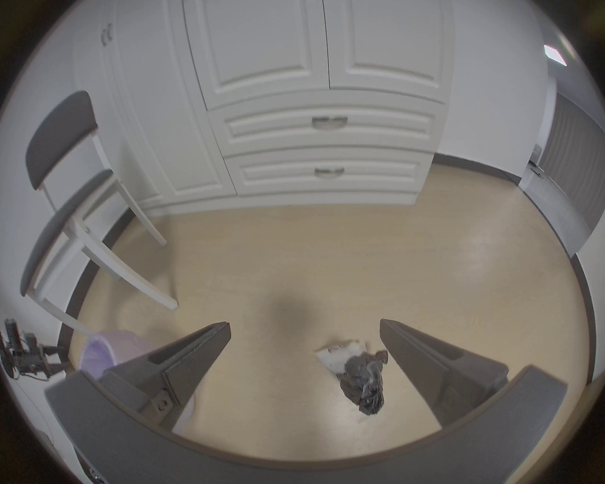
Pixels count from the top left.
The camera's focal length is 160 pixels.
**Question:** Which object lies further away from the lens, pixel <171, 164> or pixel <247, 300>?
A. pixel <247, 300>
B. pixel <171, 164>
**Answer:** B.

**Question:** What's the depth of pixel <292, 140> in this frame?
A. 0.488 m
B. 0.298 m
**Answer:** A.

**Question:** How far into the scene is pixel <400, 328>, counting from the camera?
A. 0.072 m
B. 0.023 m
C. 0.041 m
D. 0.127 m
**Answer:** A.

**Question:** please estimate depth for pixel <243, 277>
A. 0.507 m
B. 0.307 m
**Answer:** A.

